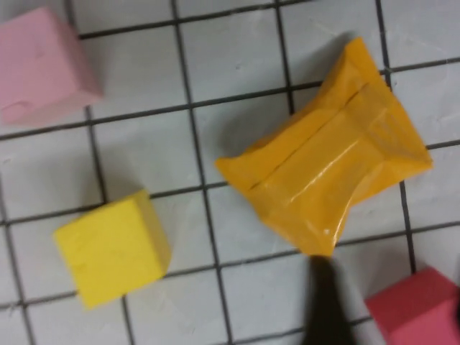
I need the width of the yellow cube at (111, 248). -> It measures about 4.7 cm.
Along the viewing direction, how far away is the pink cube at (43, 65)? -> That's 17.2 cm.
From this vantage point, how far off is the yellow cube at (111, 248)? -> It's about 17.8 cm away.
